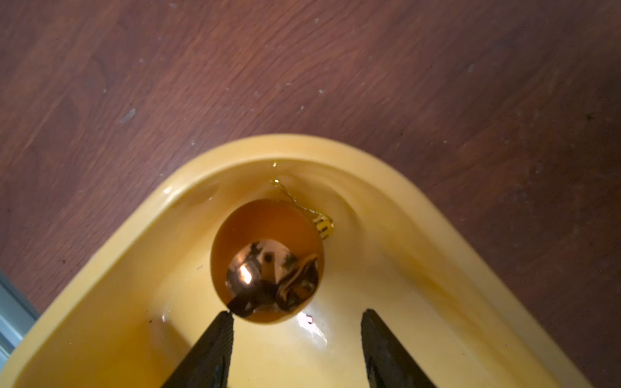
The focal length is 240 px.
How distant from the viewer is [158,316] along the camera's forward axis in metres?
0.130

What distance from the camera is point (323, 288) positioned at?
0.128 metres

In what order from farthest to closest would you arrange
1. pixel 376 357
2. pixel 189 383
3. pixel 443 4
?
pixel 443 4, pixel 376 357, pixel 189 383

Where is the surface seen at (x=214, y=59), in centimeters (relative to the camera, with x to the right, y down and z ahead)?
(-4.9, -6.3, 11.6)

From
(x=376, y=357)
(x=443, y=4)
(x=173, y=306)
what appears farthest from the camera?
(x=173, y=306)

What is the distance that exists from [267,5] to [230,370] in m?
0.140

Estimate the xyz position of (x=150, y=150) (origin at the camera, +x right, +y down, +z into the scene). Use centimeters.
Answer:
(-8.6, -2.2, 12.2)

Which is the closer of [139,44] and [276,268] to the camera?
[276,268]

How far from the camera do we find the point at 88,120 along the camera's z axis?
0.121 meters

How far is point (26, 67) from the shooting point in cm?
11.9

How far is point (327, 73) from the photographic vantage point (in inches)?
4.54

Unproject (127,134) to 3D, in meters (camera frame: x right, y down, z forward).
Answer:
(-0.099, -0.030, 0.122)

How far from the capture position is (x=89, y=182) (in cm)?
12.6

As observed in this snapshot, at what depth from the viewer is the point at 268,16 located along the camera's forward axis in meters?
0.113

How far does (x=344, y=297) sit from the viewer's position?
129 millimetres

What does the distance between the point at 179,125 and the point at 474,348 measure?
0.190m

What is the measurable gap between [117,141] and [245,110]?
0.238ft

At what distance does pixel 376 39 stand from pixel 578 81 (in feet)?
0.305

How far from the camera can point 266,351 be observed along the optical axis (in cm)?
13.3

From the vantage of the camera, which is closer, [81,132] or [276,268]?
[276,268]

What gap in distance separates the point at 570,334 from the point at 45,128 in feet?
0.971

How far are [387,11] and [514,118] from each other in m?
0.076
